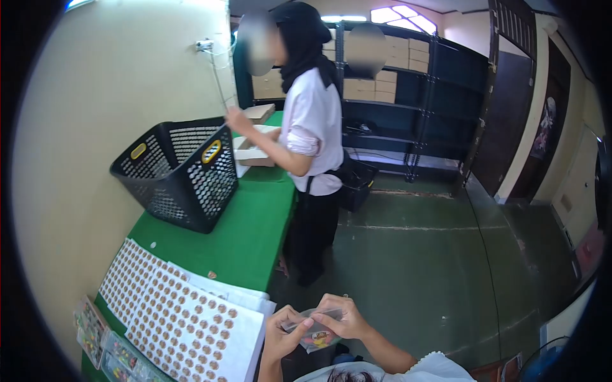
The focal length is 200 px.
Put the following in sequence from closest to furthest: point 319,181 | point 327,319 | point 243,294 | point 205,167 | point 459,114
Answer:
point 327,319, point 243,294, point 205,167, point 319,181, point 459,114

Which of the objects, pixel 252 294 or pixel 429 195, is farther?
pixel 429 195

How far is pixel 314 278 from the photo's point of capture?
1.287 meters

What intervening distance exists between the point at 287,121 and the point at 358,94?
1.398m

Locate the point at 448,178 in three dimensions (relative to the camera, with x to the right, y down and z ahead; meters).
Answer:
(1.784, -0.079, 2.085)

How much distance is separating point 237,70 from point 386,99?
142.8cm

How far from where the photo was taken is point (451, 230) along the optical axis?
1501 mm

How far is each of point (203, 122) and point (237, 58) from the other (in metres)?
1.025

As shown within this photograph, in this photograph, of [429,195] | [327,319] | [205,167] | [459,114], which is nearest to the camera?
[327,319]

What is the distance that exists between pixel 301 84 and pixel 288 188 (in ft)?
1.592

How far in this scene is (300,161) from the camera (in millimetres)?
622

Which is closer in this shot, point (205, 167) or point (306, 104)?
point (306, 104)

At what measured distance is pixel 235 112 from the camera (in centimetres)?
59.9

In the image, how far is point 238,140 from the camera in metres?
1.156

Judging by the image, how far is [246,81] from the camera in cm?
165.0

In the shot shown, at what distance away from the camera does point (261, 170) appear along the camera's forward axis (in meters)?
1.036

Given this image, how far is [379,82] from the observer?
1581mm

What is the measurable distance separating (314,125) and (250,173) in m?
0.560

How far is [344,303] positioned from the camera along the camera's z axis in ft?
0.869

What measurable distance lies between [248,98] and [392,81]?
4.644ft

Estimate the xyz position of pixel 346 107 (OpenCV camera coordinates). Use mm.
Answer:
(362, -794, 1866)

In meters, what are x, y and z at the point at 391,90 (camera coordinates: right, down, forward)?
(0.761, -0.894, 1.589)

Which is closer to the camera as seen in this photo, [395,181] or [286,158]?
[286,158]
